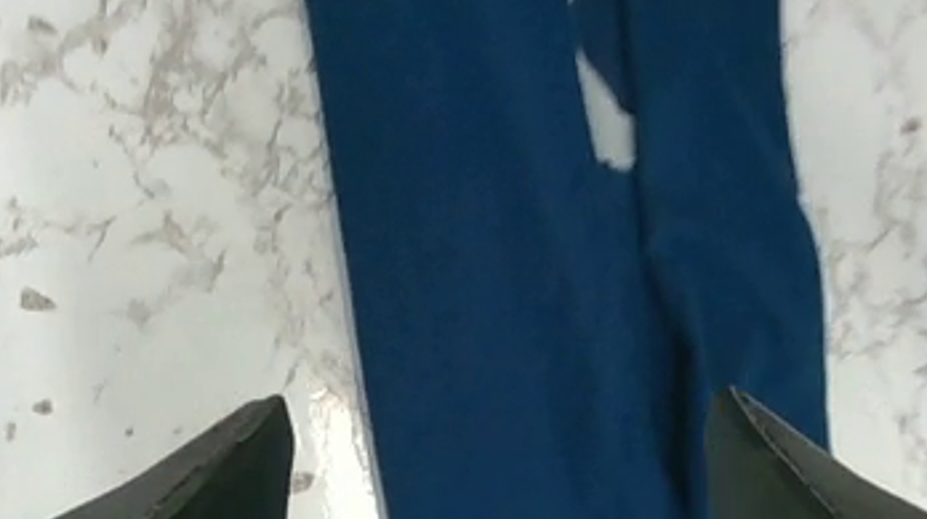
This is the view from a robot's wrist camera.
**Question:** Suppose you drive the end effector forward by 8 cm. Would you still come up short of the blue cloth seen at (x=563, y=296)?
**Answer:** yes

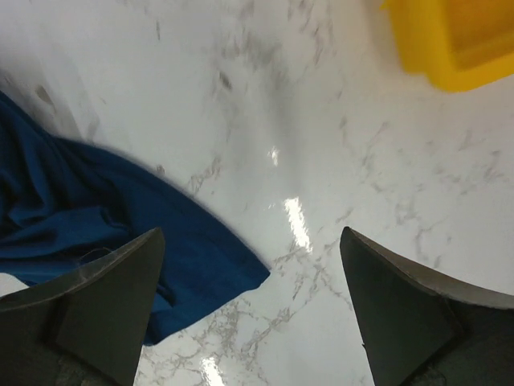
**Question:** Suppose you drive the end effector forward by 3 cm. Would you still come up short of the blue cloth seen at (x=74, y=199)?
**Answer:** yes

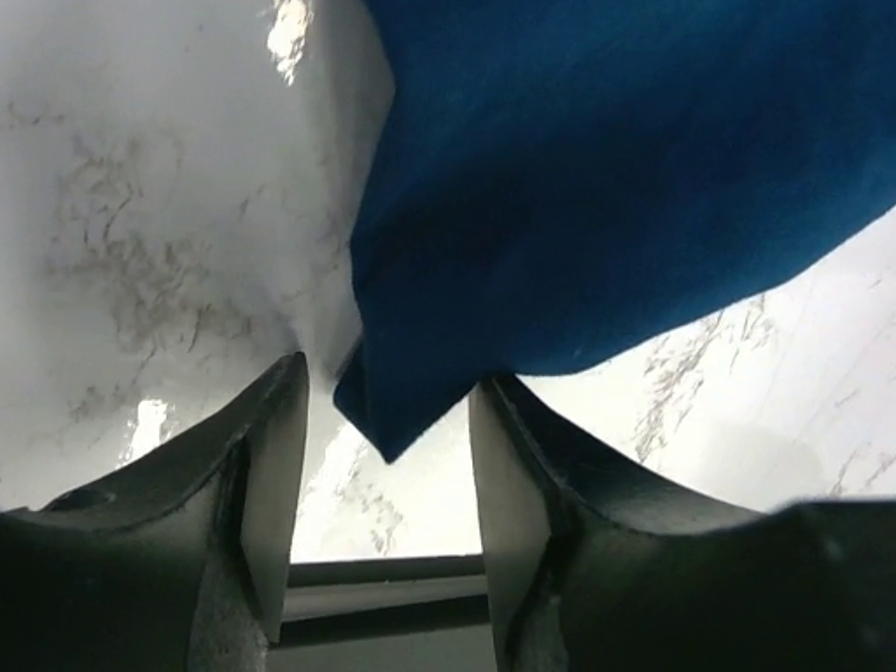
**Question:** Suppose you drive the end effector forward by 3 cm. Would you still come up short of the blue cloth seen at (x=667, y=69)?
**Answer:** yes

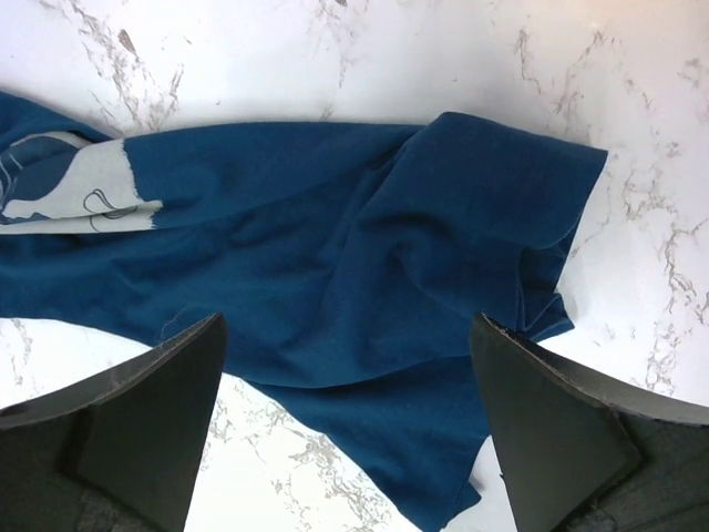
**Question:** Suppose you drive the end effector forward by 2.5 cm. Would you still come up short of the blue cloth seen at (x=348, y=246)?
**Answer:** yes

